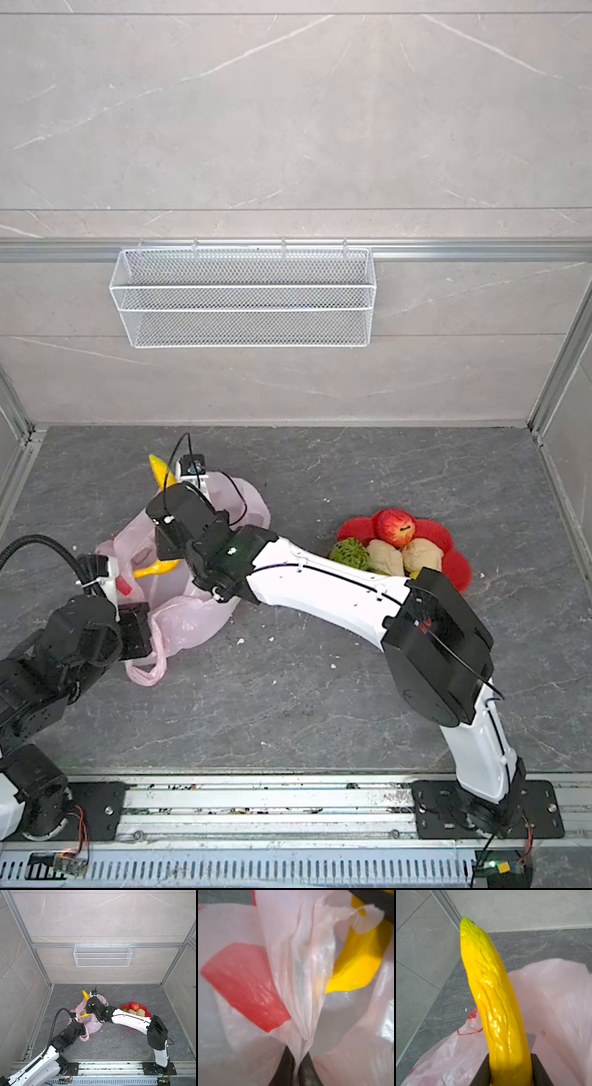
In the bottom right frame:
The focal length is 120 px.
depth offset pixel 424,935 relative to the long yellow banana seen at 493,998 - 430 mm
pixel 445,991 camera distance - 475 mm
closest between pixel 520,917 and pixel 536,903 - Pixel 536,903
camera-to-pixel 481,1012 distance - 81 mm
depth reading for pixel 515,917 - 455 mm
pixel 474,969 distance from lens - 85 mm
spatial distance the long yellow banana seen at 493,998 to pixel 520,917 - 459 mm
